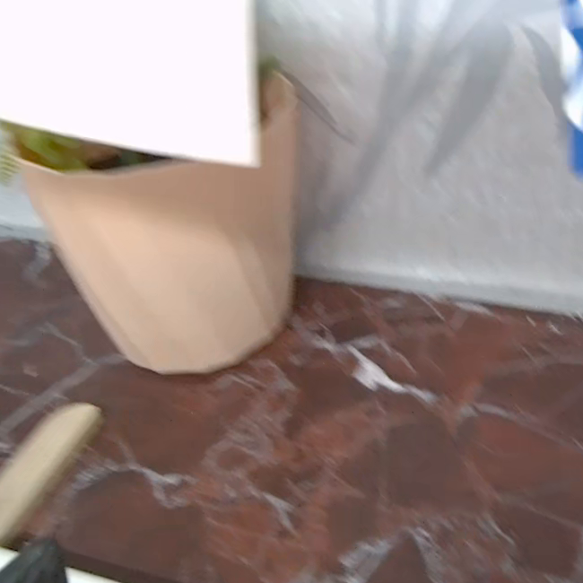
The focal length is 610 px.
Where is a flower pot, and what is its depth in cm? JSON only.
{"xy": [169, 232], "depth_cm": 39.2}
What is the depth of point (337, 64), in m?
0.515
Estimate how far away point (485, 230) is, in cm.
55.5
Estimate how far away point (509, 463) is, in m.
0.402
